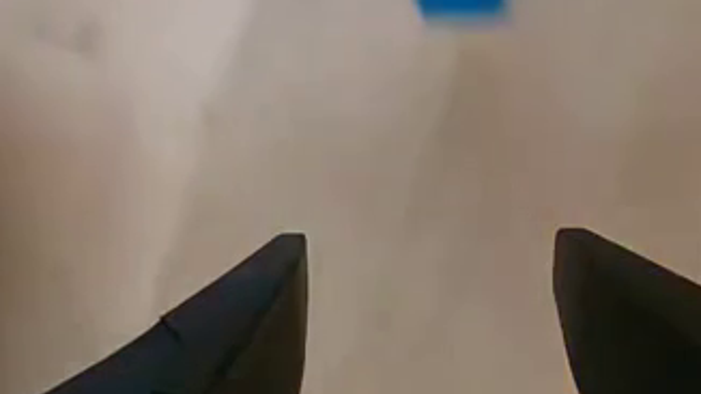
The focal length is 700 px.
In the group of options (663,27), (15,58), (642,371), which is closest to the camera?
(642,371)

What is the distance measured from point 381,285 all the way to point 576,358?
16.2 centimetres

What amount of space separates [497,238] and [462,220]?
0.014 m

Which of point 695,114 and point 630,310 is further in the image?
point 695,114

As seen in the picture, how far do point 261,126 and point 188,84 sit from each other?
0.030 meters

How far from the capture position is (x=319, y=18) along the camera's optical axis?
23.9cm

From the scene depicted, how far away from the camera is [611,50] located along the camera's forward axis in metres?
0.233

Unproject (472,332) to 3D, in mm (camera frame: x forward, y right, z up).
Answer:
(254, 44, -49)

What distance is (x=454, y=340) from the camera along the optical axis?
0.255 meters

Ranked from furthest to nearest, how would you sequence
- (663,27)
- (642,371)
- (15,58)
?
(15,58) > (663,27) > (642,371)

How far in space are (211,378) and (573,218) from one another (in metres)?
0.200

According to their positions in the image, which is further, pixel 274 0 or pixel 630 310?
pixel 274 0

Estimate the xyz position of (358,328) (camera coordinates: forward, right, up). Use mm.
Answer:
(258, 3, -47)

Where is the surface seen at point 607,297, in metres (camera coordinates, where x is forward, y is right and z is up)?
(0.084, 0.031, -0.012)

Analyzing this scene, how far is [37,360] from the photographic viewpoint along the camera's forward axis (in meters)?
0.270

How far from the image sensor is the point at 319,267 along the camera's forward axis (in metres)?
0.255

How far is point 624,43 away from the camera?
232 millimetres

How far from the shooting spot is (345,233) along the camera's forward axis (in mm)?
252

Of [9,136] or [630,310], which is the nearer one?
[630,310]

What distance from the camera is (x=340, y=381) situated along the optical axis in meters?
0.262

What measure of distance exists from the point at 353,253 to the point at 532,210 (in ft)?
0.213

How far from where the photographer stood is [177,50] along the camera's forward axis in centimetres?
24.5

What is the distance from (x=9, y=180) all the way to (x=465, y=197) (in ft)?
0.548
